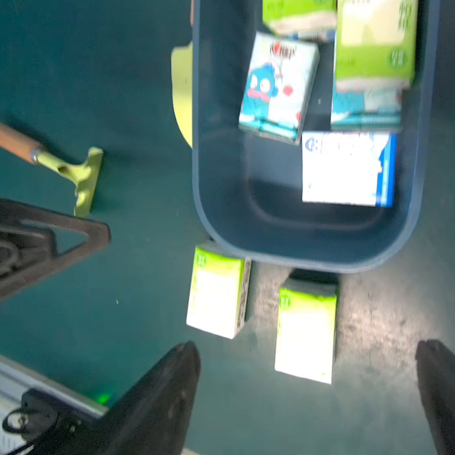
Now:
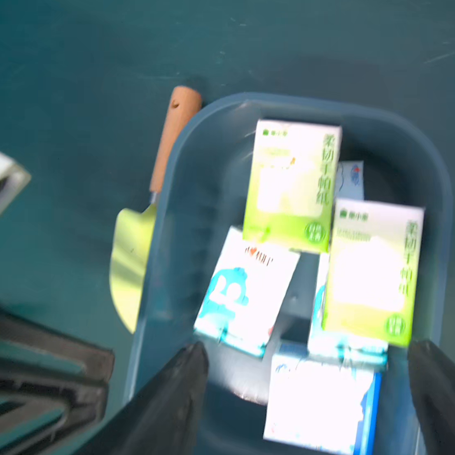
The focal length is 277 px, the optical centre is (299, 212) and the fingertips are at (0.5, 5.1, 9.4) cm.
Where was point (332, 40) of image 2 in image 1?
out of view
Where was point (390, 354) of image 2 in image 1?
[402, 111]
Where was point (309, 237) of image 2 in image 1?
out of view
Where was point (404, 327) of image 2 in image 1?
[406, 59]
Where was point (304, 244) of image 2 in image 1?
[313, 5]
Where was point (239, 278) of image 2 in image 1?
[268, 74]
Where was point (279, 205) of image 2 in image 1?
out of view
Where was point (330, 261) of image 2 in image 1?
[338, 16]
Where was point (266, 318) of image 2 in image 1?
[294, 103]
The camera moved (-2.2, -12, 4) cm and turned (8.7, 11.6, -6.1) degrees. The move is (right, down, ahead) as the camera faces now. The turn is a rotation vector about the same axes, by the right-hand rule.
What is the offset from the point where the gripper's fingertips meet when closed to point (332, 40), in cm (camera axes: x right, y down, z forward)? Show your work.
In image 1: out of view, so can't triangulate
Estimated depth ≈ 23.3 cm
Right of the camera ≈ 2.8 cm
Down from the camera ≈ -13.5 cm
Offset = (right, down, depth) - fingertips = (2.8, -13.5, 23.3) - (0.5, 5.1, 9.4) = (2.3, -18.6, 13.9) cm
Would closing now pinch that exact spot? no
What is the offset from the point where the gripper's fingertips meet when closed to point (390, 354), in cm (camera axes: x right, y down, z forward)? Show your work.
In image 1: (402, 111)
Lens distortion: small, but non-square pixels can throw off triangulation
Estimated depth ≈ 18.9 cm
Right of the camera ≈ 6.2 cm
Down from the camera ≈ 9.1 cm
Offset = (right, down, depth) - fingertips = (6.2, 9.1, 18.9) - (0.5, 5.1, 9.4) = (5.7, 4.0, 9.5) cm
Would closing now pinch that exact spot? no
